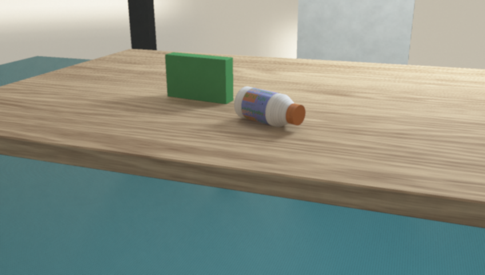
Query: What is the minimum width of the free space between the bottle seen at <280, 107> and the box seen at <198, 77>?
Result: 72 millimeters
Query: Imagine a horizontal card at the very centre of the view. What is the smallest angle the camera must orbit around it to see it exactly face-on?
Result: 70°
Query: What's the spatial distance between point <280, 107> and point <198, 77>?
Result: 210 millimeters
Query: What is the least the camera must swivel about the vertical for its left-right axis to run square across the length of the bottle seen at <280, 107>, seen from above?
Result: 47°
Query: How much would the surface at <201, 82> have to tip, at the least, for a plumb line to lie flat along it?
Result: 0°
